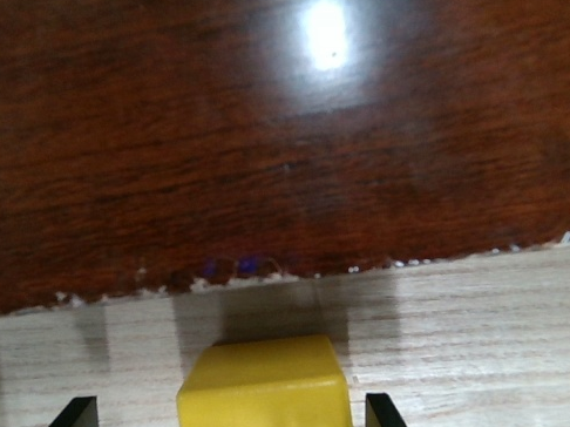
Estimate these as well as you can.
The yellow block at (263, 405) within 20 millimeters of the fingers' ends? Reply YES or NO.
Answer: NO
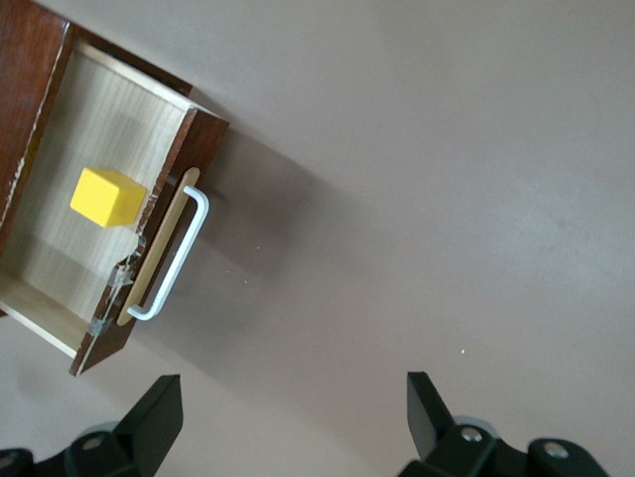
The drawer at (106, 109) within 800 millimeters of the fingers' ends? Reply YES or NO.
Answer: YES
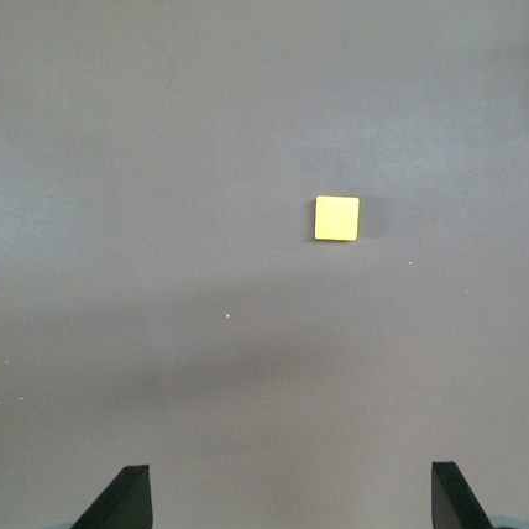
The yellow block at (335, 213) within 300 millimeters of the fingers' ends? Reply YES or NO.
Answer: NO
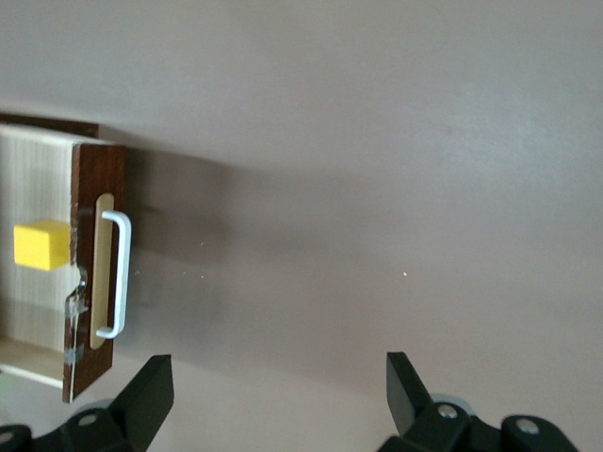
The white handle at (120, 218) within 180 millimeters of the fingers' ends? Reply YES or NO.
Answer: NO
